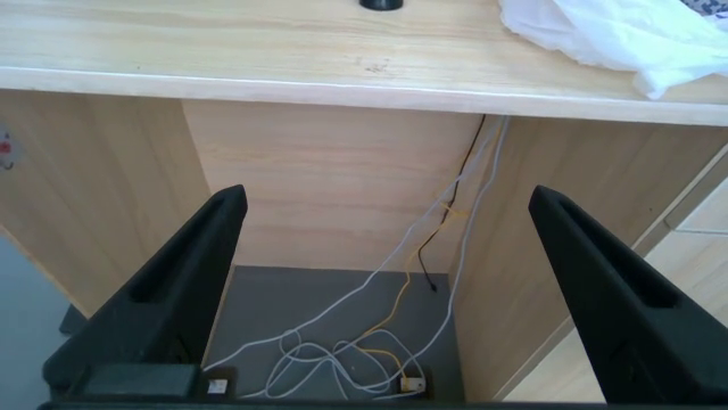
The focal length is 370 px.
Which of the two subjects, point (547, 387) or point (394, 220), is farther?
point (394, 220)

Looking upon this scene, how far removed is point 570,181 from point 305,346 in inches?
35.27

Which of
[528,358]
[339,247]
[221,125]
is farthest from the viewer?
[339,247]

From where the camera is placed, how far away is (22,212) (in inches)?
19.44

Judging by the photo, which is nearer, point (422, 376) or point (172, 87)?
point (172, 87)

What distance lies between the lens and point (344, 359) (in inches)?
45.48

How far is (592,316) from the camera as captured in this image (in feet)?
0.32

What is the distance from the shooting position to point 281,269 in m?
1.35

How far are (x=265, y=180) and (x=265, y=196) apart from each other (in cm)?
6.4

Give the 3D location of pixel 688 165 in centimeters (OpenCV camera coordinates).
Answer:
(35.4, -5.1, 41.1)

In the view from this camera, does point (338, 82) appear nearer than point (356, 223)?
Yes

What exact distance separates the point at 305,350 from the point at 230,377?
230 millimetres

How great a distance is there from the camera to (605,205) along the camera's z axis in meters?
0.54

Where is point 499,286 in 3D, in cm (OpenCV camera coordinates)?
(32.1, 17.6, 89.4)

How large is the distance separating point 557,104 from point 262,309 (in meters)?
1.15

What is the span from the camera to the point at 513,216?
83.7cm

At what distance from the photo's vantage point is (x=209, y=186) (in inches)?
42.54

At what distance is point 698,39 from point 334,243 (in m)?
1.05

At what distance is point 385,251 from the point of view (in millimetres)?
1280

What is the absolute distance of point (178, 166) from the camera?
2.954 feet

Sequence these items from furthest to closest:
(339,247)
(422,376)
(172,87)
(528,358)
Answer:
1. (339,247)
2. (422,376)
3. (528,358)
4. (172,87)

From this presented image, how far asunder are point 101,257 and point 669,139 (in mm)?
852

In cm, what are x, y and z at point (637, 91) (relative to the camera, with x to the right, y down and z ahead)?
(22.2, -9.8, 30.6)
